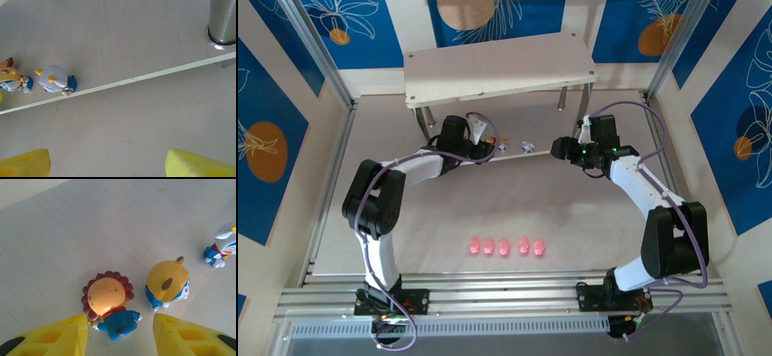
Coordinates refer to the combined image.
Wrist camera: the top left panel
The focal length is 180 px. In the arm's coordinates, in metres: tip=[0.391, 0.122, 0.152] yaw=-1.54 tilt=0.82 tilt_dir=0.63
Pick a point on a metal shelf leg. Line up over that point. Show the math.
Metal shelf leg: at (230, 15)
Spot straight below the gripper: (168, 140)
Offset right in the image ≈ 0.063 m
Offset up in the image ≈ 0.080 m
Image right, in the arm's axes = (cos(yaw), sin(yaw)) = (cos(-1.54), sin(-1.54)) = (0.031, -1.000)
Image up, in the arm's axes = (-sin(yaw), cos(yaw)) = (1.000, 0.031)
Move = offset right * image right + offset up * image up = 0.063 * (0.031, -1.000) + 0.080 * (1.000, 0.031) = (0.082, -0.061) m
New position = tip + move = (0.391, 0.122) + (0.082, -0.061) = (0.473, 0.061) m
Distance to move = sqrt(0.082^2 + (-0.061)^2) = 0.102 m
Lined up before the move (within 0.02 m)? 0.102 >= 0.02, so no
